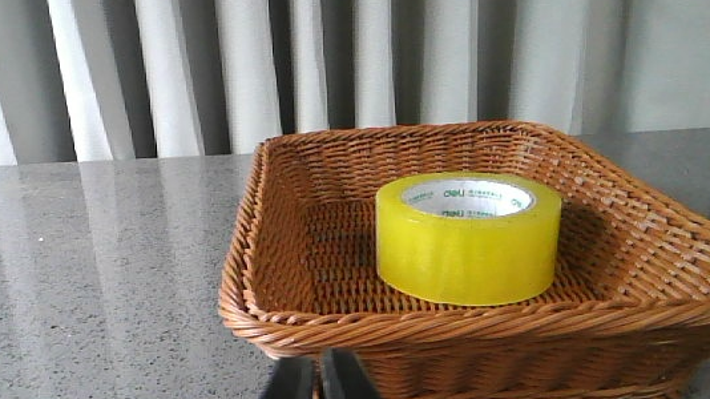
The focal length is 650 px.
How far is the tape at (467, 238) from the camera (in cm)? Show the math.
Real span ≈ 10.4 cm
Edges: (376, 238), (556, 238)
Span in pixels = 556 − 376 = 180 px
Depth = focal length × real span / span in pixels = 650 × 10.4 / 180 = 37.6 cm
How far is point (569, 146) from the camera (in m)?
0.483
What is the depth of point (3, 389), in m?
0.344
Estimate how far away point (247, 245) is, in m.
0.335
